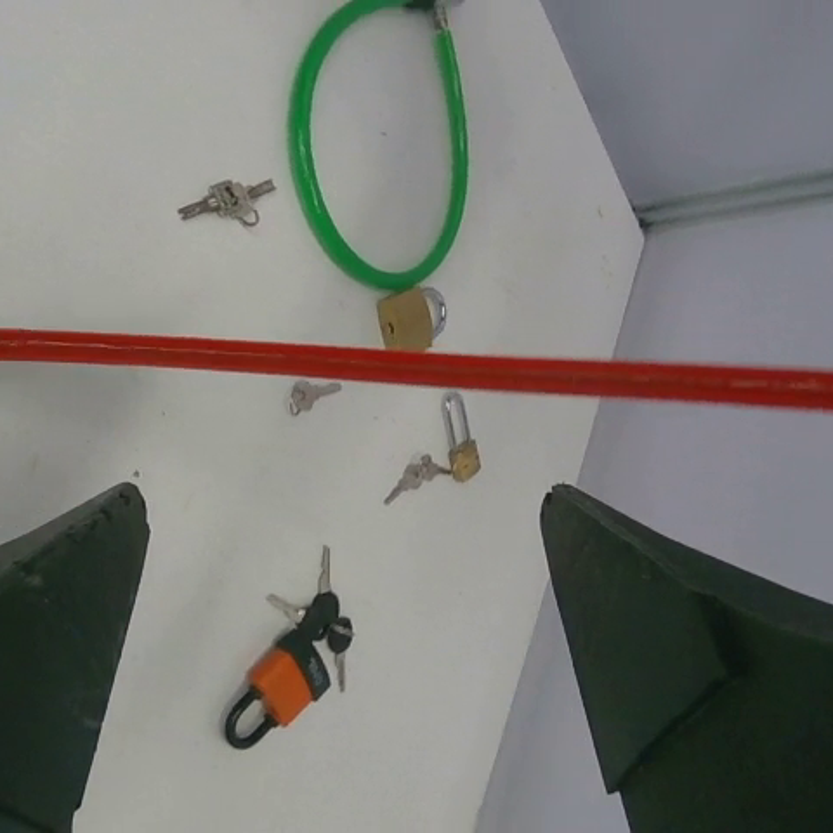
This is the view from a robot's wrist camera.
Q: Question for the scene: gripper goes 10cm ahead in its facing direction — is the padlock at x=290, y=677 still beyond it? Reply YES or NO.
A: NO
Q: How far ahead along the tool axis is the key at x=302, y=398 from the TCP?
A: Around 20.9cm forward.
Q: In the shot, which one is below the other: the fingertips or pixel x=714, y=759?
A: In the shot, pixel x=714, y=759 is below the fingertips.
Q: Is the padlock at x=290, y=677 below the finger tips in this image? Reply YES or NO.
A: YES.
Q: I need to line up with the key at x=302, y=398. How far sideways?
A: It comes to 3.2cm left.
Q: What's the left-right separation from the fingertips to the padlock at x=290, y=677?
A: That's 3.7cm left.
